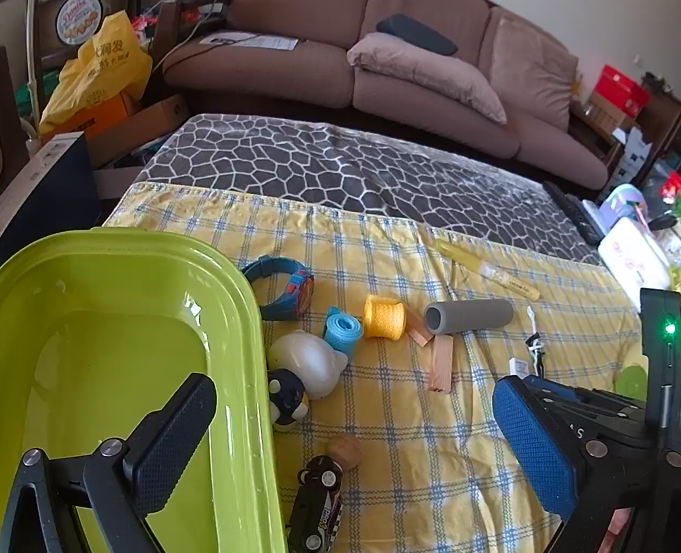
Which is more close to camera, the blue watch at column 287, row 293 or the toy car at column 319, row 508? The toy car
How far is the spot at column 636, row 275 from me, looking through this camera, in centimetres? 40.8cm
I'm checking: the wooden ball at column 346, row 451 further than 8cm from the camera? Yes
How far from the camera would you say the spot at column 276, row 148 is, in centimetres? 42.6cm
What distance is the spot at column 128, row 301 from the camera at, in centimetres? 21.4cm
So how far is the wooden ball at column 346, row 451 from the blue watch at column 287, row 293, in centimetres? 11.7cm
